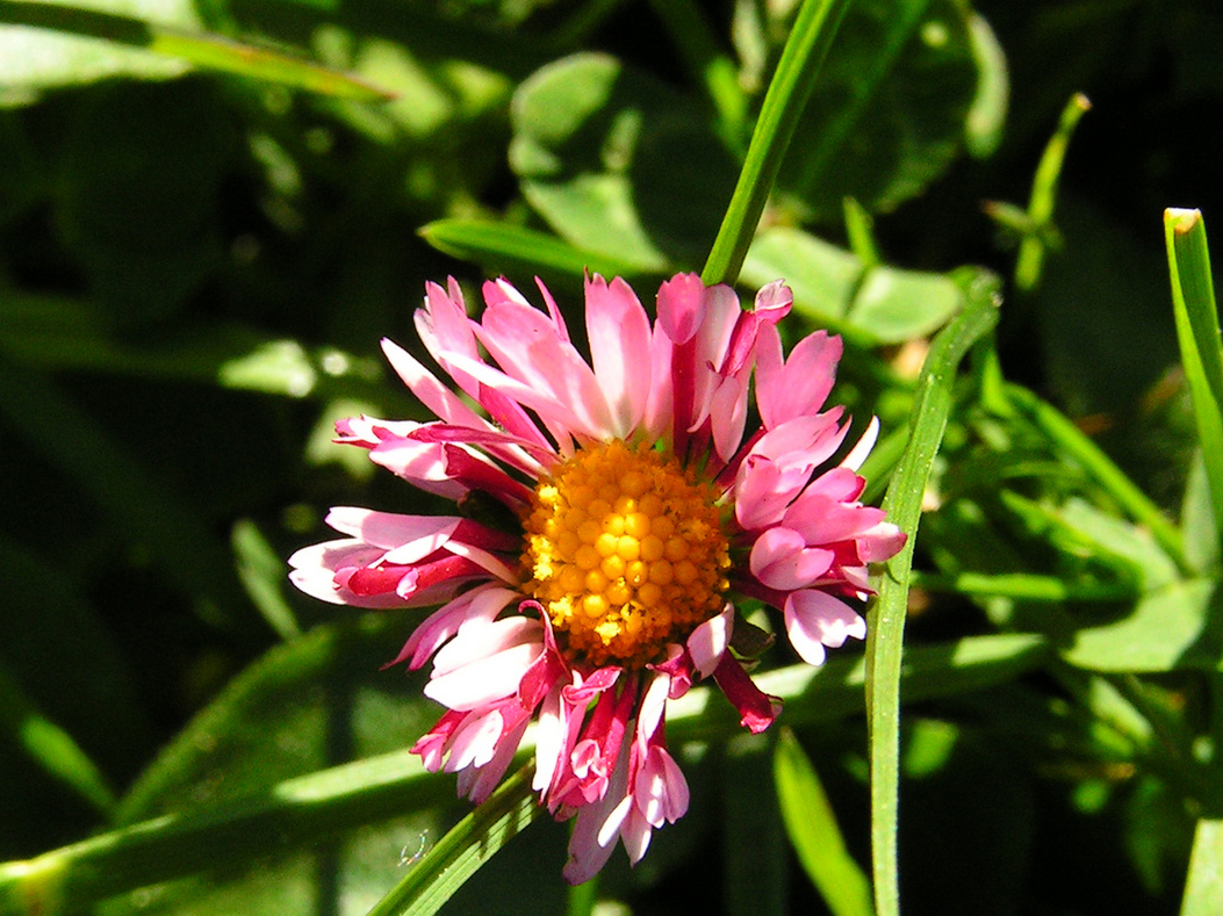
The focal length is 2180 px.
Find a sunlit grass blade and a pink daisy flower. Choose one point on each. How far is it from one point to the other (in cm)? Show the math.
Sunlit grass blade: at (897, 596), depth ≈ 7.0 cm
Pink daisy flower: at (608, 535), depth ≈ 7.5 cm
Difference across the image ≈ 0.9 cm
Depth difference = 7.5 − 7.0 = 0.5 cm
Distance = √(difference across the image² + depth difference²) = √(0.9² + 0.5²) = 1.0 cm
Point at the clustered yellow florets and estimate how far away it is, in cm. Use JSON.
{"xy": [624, 554], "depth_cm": 7.4}
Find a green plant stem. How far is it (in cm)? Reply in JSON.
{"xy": [1045, 197], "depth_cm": 9.4}
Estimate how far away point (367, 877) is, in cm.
9.5
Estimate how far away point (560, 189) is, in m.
0.10
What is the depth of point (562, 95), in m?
0.10
